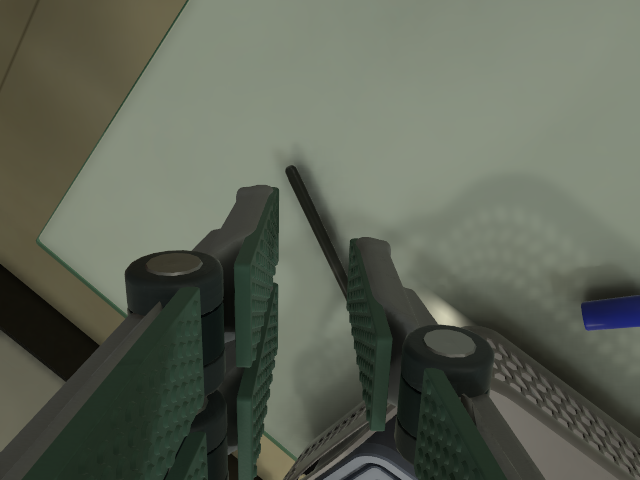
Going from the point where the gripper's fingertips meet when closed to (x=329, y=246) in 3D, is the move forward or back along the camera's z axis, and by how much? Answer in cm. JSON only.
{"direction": "forward", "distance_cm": 17.7}

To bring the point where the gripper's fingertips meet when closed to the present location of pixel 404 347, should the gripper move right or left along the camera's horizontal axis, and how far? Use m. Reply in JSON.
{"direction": "right", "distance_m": 0.021}

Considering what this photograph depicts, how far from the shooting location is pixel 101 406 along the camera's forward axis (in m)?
0.07

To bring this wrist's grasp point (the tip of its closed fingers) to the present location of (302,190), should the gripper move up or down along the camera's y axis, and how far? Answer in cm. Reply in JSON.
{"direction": "up", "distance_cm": 4.8}

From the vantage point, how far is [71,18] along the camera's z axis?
81.7 centimetres

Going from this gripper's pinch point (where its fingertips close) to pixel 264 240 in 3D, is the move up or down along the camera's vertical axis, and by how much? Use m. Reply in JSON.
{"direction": "up", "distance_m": 0.019}

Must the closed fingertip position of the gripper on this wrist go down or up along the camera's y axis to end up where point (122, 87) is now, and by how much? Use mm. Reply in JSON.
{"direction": "up", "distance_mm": 247}

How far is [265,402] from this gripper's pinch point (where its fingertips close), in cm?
3.3

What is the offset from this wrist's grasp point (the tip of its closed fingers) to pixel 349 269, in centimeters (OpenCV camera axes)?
(1.2, -0.9, 1.8)

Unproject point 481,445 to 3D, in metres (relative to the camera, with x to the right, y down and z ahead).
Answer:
(0.027, 0.034, 0.095)

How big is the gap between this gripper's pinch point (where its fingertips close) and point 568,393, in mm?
236

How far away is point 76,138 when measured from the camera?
93.4 centimetres

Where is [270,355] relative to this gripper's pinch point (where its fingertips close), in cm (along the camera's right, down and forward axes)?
(-1.3, 1.7, 0.0)

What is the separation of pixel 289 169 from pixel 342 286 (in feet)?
0.28

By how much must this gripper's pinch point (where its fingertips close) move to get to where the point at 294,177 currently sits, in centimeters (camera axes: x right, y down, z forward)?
(-1.3, -5.5, 15.8)

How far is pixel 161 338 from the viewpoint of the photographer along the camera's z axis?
92mm

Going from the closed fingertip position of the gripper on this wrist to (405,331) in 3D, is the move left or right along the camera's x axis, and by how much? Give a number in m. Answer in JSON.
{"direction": "right", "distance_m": 0.023}

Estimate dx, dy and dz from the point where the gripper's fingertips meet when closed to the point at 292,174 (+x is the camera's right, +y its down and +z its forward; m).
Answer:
(-0.014, -0.057, 0.157)
